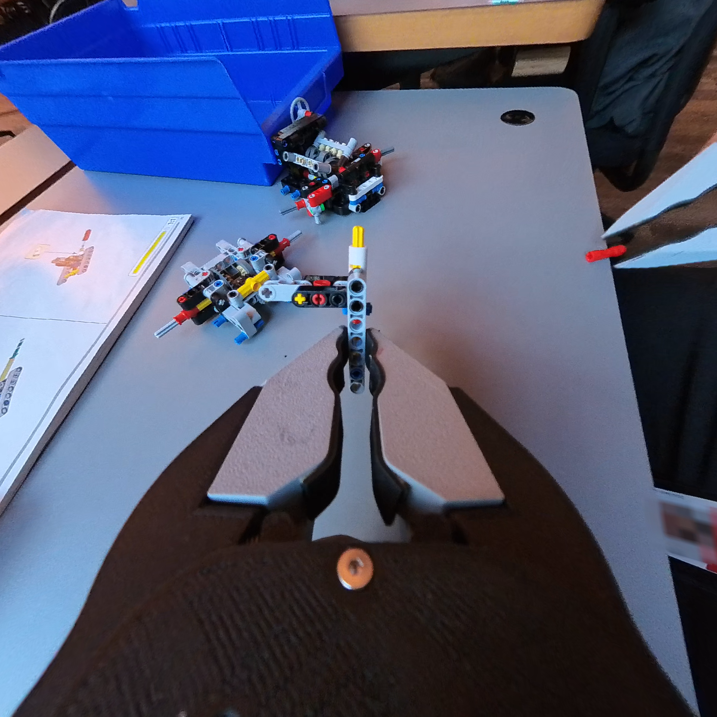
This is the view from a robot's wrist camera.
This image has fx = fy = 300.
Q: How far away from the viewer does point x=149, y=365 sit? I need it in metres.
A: 0.211 metres
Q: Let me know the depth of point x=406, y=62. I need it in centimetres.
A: 39.1 centimetres
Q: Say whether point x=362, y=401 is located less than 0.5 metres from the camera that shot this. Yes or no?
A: yes
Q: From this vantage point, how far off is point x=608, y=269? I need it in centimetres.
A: 21.2 centimetres
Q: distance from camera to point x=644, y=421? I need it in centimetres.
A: 27.5 centimetres
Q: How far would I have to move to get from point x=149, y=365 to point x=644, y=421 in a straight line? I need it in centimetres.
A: 41.6 centimetres
